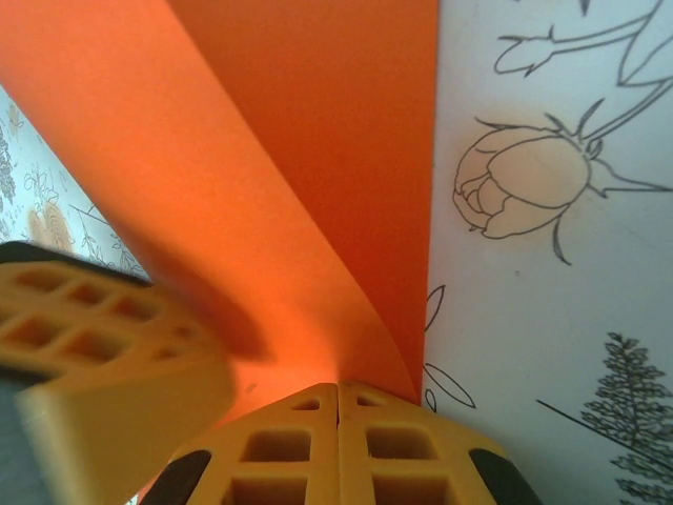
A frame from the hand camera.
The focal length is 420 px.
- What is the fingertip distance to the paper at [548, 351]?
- 4.8 centimetres.
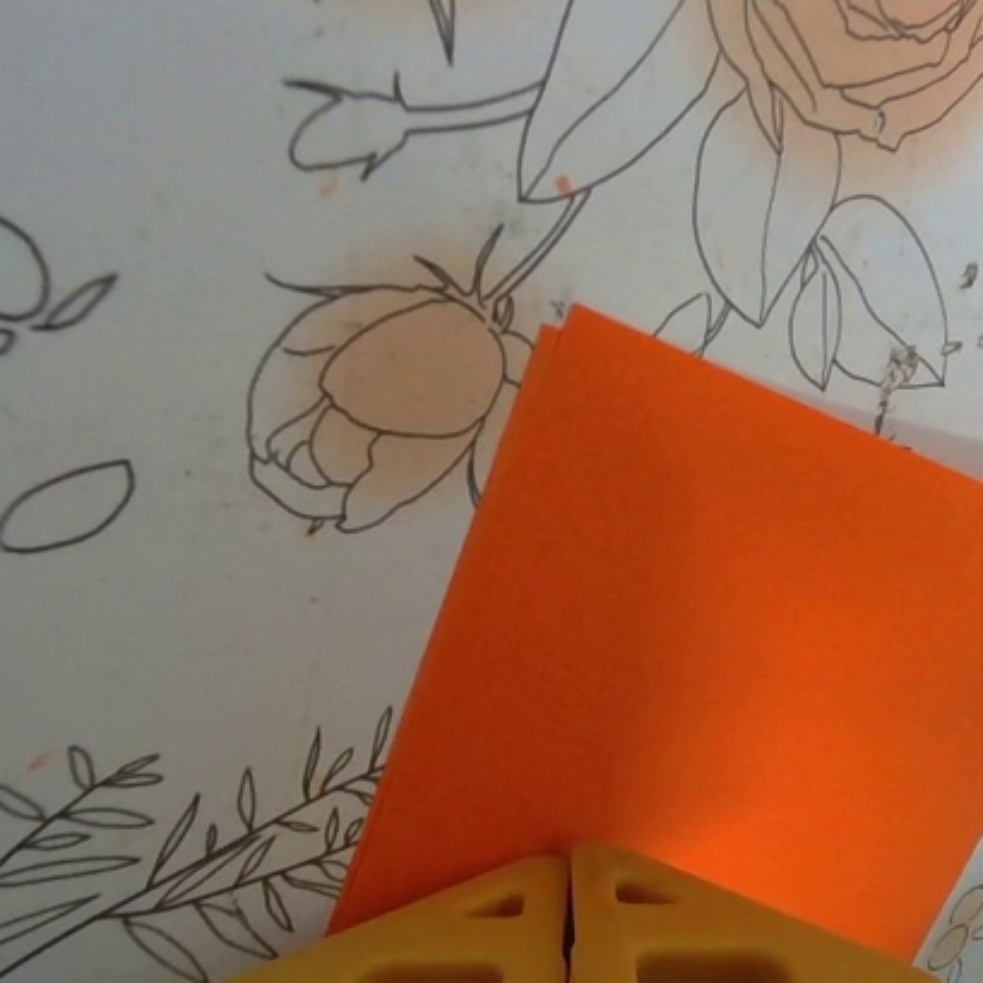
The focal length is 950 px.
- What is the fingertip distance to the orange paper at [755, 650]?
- 3.1 centimetres.
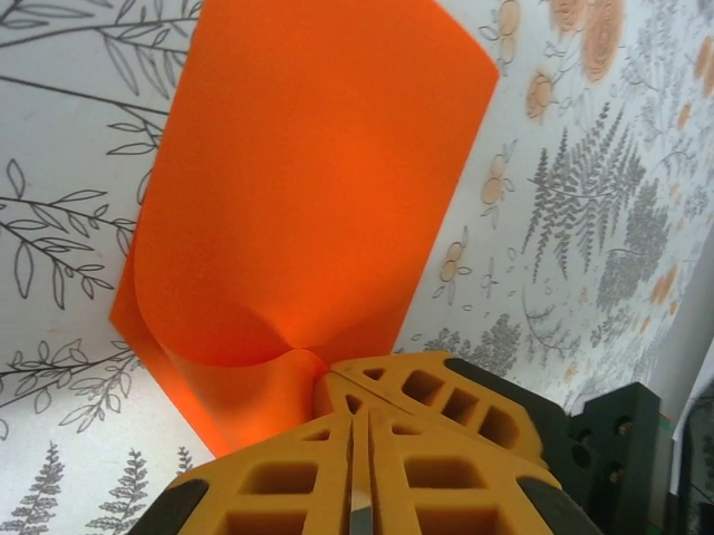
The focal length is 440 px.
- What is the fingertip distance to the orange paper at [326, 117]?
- 7.7 centimetres.
